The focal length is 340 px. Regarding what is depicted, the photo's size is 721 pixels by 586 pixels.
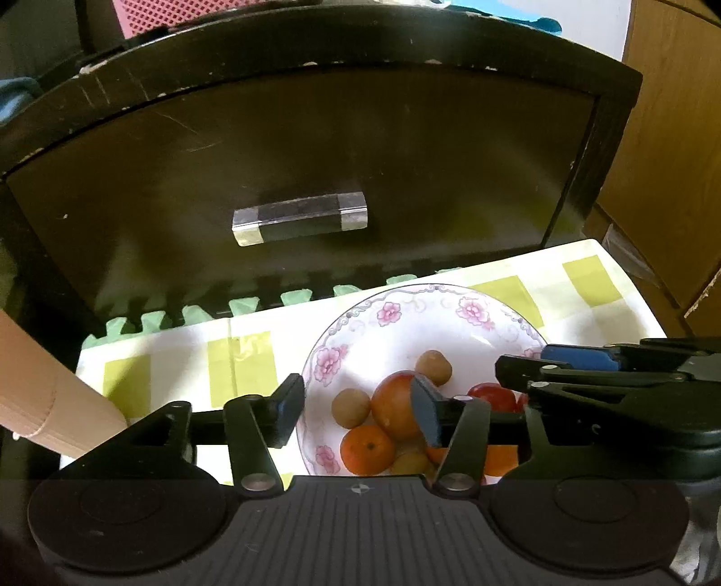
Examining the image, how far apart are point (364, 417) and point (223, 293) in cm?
16.0

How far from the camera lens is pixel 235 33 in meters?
0.120

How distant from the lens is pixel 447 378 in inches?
8.81

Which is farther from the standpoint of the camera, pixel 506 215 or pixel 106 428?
pixel 506 215

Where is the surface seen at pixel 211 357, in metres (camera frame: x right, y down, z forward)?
(-0.118, 0.042, 0.248)

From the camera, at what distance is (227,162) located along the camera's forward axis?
0.184 meters

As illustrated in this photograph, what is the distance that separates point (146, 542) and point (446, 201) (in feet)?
0.836

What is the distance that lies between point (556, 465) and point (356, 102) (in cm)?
19.3

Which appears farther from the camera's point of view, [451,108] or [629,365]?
[451,108]

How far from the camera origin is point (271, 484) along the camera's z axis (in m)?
0.061

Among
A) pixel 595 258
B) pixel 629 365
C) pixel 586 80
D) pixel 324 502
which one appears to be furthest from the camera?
pixel 595 258

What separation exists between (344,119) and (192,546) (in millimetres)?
204

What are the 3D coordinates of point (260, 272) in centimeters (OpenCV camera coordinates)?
(-8.0, -2.6, 26.2)

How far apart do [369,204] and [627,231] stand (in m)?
0.745

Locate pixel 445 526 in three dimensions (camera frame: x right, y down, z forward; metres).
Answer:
(0.015, 0.038, 0.048)

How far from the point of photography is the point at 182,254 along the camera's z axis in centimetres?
23.1

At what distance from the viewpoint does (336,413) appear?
202 millimetres

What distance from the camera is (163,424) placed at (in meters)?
0.082

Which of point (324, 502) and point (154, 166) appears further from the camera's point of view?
point (154, 166)

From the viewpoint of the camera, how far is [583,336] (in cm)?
25.0

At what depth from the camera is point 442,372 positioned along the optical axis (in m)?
0.221

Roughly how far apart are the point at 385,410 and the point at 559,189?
0.231 meters

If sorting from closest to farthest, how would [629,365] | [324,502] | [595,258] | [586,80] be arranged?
[324,502], [629,365], [586,80], [595,258]
